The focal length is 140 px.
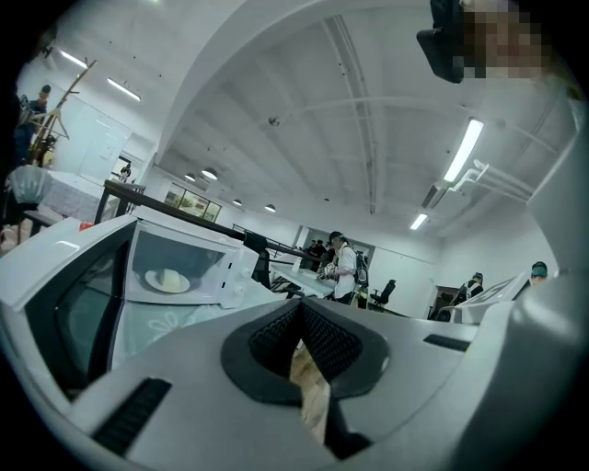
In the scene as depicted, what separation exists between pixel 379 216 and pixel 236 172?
19.467ft

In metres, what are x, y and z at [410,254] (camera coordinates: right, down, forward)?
(4.244, 0.799, 4.297)

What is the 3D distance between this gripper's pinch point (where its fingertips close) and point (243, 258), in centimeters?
43.4

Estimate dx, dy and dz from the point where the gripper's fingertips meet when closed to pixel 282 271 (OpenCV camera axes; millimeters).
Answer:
(-181, 412, 1510)

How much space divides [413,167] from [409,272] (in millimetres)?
3811

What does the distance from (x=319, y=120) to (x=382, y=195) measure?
2.793 m

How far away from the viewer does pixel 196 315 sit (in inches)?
13.94

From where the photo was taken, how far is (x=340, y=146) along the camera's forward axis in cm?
280.7

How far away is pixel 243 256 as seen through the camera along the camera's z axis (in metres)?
0.490

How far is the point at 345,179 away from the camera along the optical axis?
3.920 meters

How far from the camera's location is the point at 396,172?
8.864 feet

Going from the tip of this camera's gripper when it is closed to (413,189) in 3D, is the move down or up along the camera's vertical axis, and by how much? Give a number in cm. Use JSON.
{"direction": "up", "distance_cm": 116.8}

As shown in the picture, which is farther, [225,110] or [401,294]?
[401,294]

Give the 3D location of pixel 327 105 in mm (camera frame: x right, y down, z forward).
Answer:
(528, -2212, 1877)

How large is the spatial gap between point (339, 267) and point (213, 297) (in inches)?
54.69

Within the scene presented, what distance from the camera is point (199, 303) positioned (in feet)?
1.328

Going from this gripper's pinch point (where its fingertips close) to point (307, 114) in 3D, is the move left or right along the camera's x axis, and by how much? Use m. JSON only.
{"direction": "right", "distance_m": 0.212}

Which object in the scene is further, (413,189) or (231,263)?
(413,189)

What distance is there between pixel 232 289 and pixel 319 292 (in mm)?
1037

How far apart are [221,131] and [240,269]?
4423mm

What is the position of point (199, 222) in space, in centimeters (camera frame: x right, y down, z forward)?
(-82.7, -9.2, 104.2)

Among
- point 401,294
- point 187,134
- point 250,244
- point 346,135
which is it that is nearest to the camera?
point 250,244

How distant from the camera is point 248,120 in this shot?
2689 millimetres

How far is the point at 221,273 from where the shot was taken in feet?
1.525

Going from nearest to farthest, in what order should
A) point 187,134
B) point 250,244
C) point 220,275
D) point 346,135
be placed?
point 220,275 → point 250,244 → point 346,135 → point 187,134

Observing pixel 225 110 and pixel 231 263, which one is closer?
pixel 231 263

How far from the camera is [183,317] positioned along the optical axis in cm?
31.1
